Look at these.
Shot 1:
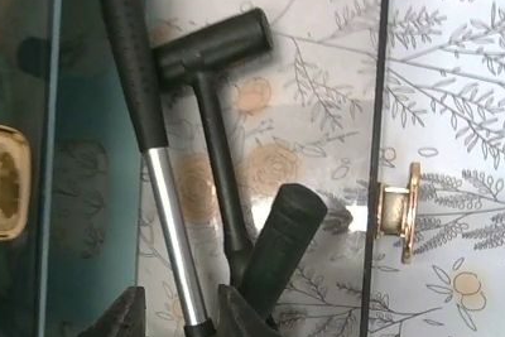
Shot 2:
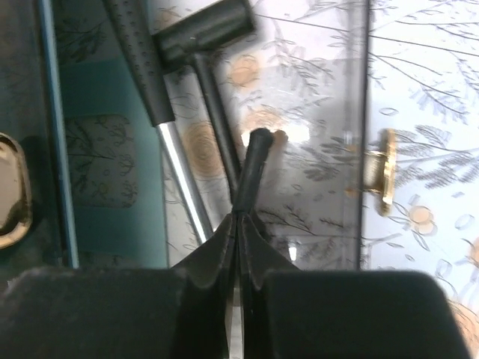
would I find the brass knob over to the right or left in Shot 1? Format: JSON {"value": "right"}
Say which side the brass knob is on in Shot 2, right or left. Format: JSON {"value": "left"}
